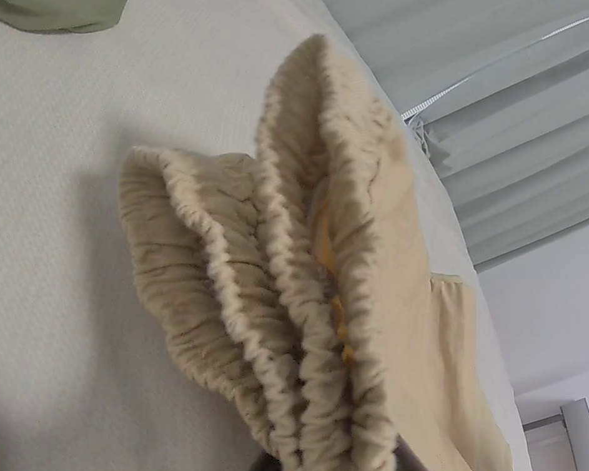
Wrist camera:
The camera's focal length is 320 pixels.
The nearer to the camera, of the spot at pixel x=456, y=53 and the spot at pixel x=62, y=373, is the spot at pixel x=62, y=373.
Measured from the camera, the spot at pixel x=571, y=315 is 157.7 cm away.
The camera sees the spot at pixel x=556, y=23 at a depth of 82.8 cm.
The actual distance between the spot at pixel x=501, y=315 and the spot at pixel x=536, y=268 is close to 39.0 cm.
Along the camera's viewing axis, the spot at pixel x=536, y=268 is 176.8 cm out.
